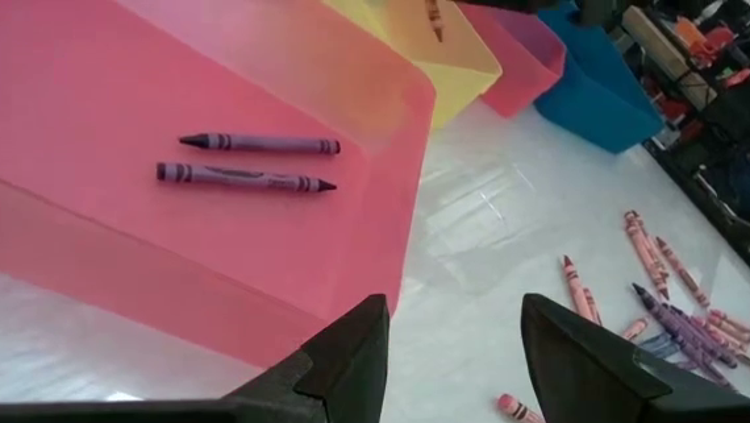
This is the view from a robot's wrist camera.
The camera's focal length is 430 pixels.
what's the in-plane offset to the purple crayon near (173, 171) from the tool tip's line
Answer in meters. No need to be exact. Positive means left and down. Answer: 0.13, -0.02
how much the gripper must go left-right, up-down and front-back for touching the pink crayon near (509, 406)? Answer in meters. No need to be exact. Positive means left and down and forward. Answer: -0.04, 0.12, 0.10
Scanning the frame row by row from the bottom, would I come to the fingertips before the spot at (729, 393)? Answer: no
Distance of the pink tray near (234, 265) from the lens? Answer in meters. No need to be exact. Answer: 0.20
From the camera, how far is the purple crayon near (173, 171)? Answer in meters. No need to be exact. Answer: 0.21
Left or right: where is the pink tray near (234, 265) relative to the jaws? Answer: left
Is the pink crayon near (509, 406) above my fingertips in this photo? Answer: no
